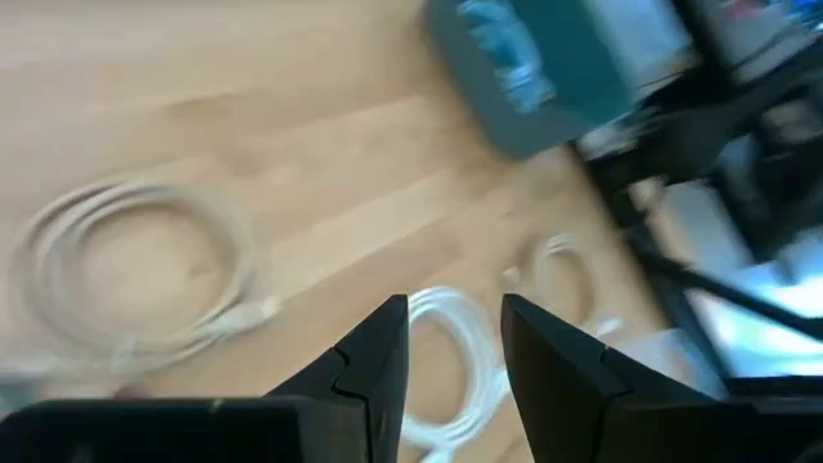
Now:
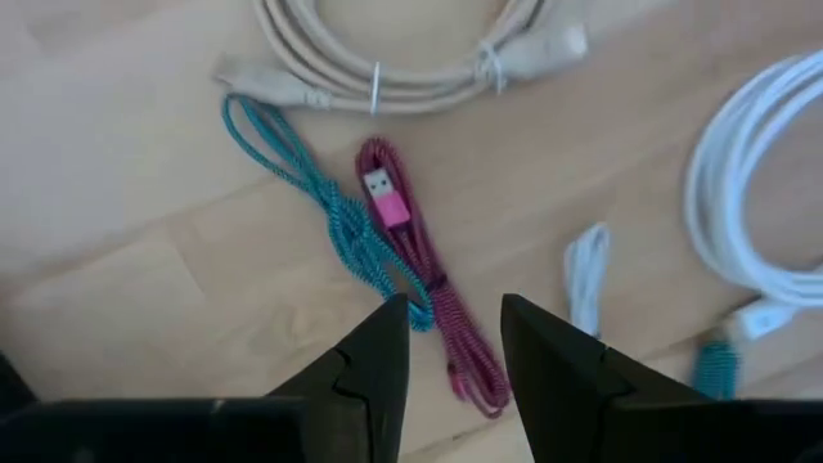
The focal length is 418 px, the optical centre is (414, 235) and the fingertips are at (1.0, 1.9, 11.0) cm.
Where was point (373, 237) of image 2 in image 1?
out of view
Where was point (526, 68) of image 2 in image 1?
[241, 325]
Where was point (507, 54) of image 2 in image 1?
[227, 318]
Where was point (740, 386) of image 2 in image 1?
out of view
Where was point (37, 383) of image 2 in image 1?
out of view
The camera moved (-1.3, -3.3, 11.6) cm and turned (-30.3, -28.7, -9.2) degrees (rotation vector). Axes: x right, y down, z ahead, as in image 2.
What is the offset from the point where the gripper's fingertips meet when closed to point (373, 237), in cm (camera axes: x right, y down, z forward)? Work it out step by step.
Match in image 1: out of view, so can't triangulate
Depth ≈ 20.9 cm
Right of the camera = (x − centre x) × depth ÷ focal length = (373 − 414) × 20.9 ÷ 418 = -2.0 cm
Down from the camera = (y − centre y) × depth ÷ focal length = (237 − 235) × 20.9 ÷ 418 = 0.1 cm
Offset = (right, down, depth) − fingertips = (-2.0, 0.1, 20.9) − (1.0, 1.9, 11.0) = (-3.0, -1.8, 9.9) cm
Would the fingertips close on that exact spot? no
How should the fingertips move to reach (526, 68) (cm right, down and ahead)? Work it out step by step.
Match in image 1: (241, 325)
Lens distortion: small
Corrected for the turn = (241, 325) rotated by (30.3, 28.7, 9.2) degrees = (468, 84)
Disparity in x = 468 − 526 = -58 px
Pixels from centre = 468 − 414 = 54 px
Depth = (focal length × move right − pixels from centre × move ahead) ÷ disparity = (418 × (-1.3) − 54 × 11.6) ÷ (-58) = (-543.4 − 626.4) ÷ (-58) = -1169.8 ÷ (-58) = 20.2 cm
Right of the camera = (x − centre x) × depth ÷ focal length = (526 − 414) × 20.2 ÷ 418 = 5.4 cm
Down from the camera = (y − centre y) × depth ÷ focal length = (68 − 235) × 20.2 ÷ 418 = -8.1 cm
Offset = (right, down, depth) − fingertips = (5.4, -8.1, 20.2) − (1.0, 1.9, 11.0) = (4.4, -10.0, 9.2) cm
Would the fingertips close on that exact spot? no
